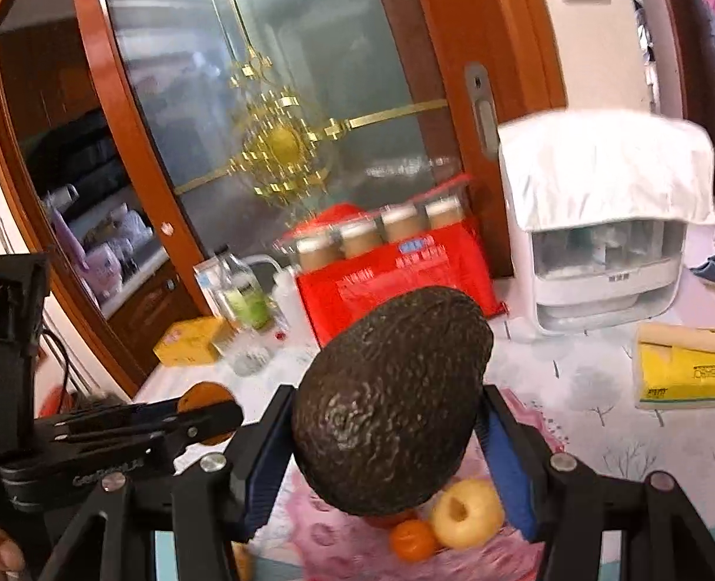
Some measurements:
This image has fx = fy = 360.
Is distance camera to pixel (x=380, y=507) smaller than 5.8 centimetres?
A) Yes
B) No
B)
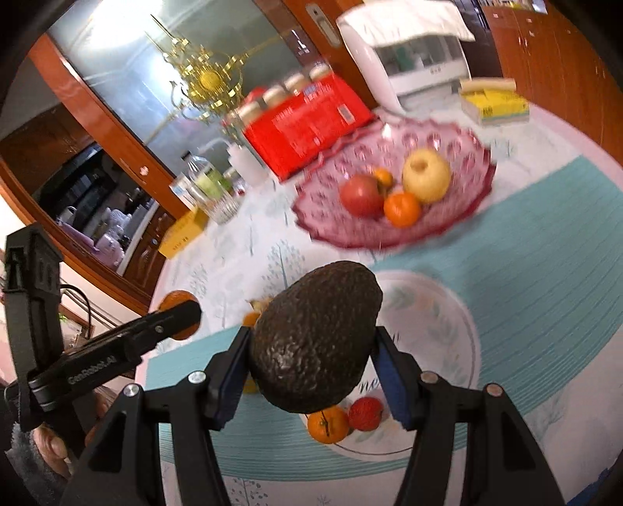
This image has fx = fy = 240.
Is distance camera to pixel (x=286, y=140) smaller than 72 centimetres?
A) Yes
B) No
A)
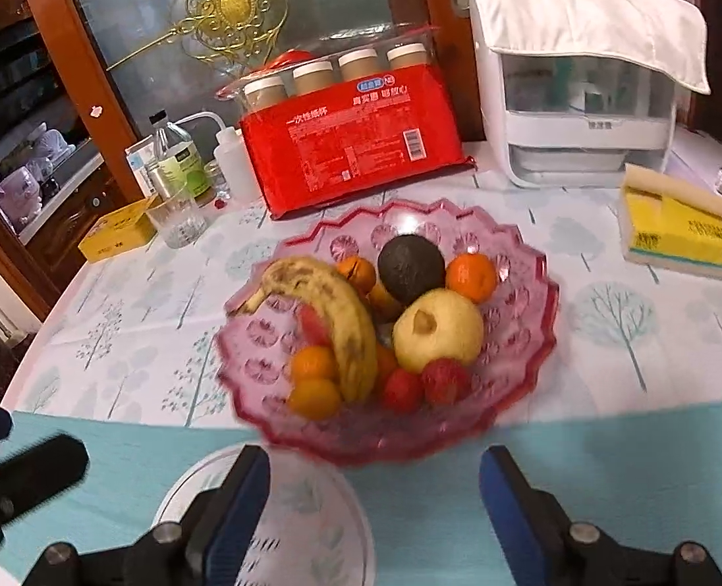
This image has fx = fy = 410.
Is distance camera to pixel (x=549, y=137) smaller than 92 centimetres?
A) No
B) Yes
B)
